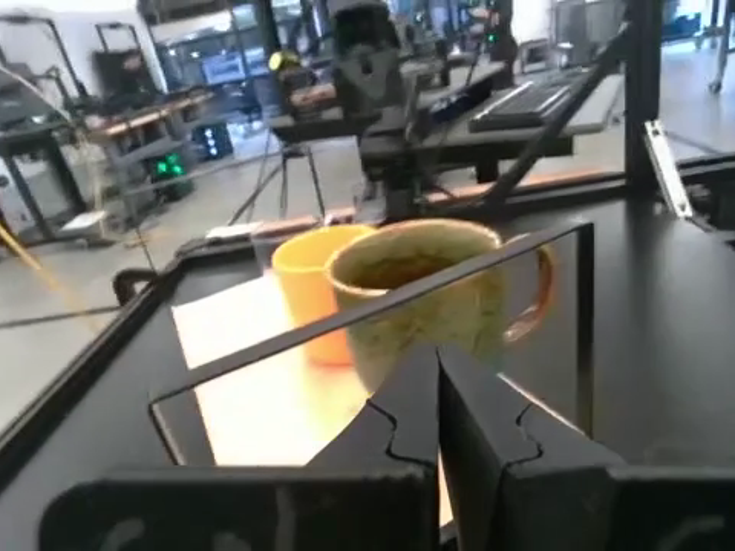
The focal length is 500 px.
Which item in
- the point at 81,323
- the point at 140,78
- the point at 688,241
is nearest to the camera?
the point at 688,241

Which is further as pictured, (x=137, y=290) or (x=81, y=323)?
(x=81, y=323)

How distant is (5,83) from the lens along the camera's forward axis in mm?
3792

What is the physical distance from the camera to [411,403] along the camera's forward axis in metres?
0.074

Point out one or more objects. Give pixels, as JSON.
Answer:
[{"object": "brown mug", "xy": [432, 299]}]

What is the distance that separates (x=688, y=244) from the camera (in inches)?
21.66

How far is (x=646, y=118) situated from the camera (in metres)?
0.675

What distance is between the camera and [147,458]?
413 millimetres

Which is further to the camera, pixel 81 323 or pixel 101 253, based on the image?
pixel 101 253

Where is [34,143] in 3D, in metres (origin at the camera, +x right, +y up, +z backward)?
(-2.576, 1.025, -3.927)

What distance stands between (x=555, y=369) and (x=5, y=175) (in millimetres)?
4728

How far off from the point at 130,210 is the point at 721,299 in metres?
4.359

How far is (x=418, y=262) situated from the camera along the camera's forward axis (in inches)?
13.03

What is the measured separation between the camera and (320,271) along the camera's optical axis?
0.346 meters

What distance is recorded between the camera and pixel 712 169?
706 millimetres

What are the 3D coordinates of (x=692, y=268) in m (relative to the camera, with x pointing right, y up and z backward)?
(0.342, 0.007, -0.502)

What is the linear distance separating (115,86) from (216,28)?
3.419ft

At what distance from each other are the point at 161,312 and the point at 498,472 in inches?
26.52
